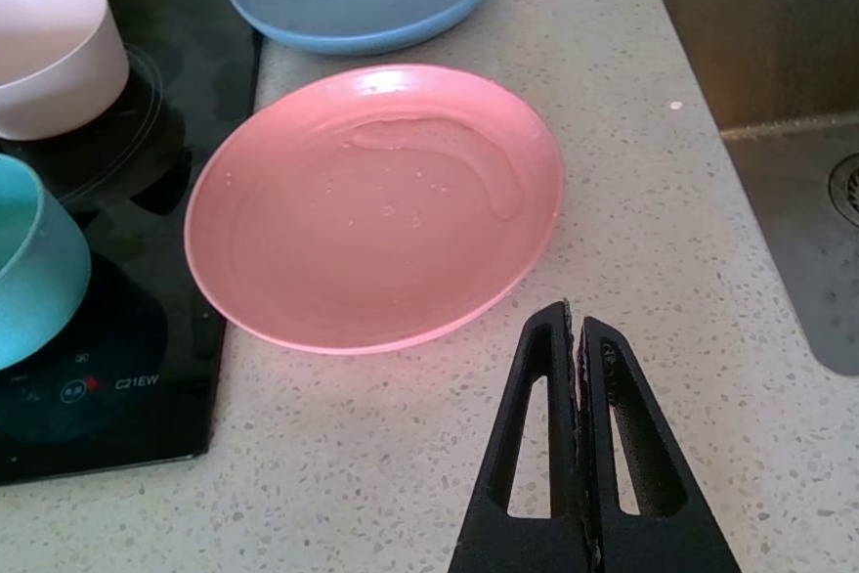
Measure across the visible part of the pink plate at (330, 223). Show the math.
Physical size ≈ 19.8 cm
Edge pixels: (192, 270), (558, 148)
Size in the image = √((558 - 192)² + (270 - 148)²) = 386 px
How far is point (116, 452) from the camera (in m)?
0.298
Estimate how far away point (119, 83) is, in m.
0.437
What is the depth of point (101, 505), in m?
0.292
